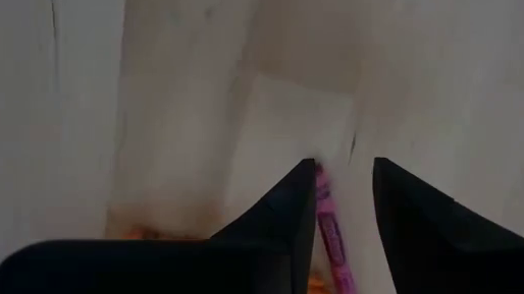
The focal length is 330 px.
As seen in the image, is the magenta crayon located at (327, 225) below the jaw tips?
Yes.

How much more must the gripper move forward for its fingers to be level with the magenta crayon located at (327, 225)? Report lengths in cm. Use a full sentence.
The magenta crayon located at (327, 225) lies ahead of the gripper tips, along the gripper axis, by 2.6 centimetres.

